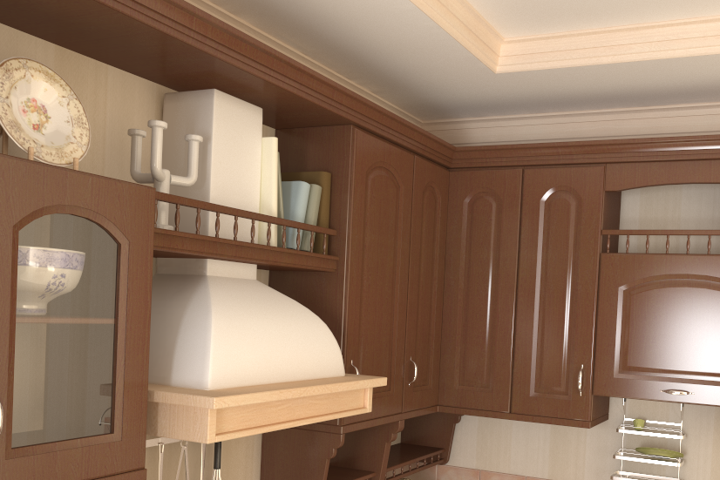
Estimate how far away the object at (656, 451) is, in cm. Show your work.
Endpoints: (635, 449), (682, 454)
True size ~ 17.7 cm
Size in pixels = sqrt((682 - 635)**2 + (454 - 449)**2) = 47 px
Focal length ~ 770 px
Depth = focal length * true size / size in pixels = 770 * 17.7 / 47 = 290.0 cm
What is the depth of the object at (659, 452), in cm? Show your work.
Endpoints: (635, 449), (682, 454)
True size ~ 17.7 cm
Size in pixels = sqrt((682 - 635)**2 + (454 - 449)**2) = 47 px
Depth = focal length * true size / size in pixels = 770 * 17.7 / 47 = 290.0 cm
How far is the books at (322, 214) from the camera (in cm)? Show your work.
Endpoints: (316, 171), (316, 253)
True size ~ 25.6 cm
Size in pixels = 253 - 171 = 82 px
Depth = focal length * true size / size in pixels = 770 * 25.6 / 82 = 240.4 cm
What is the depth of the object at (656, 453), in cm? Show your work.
Endpoints: (635, 448), (683, 456)
True size ~ 18.0 cm
Size in pixels = sqrt((683 - 635)**2 + (456 - 448)**2) = 49 px
Depth = focal length * true size / size in pixels = 770 * 18.0 / 49 = 282.9 cm
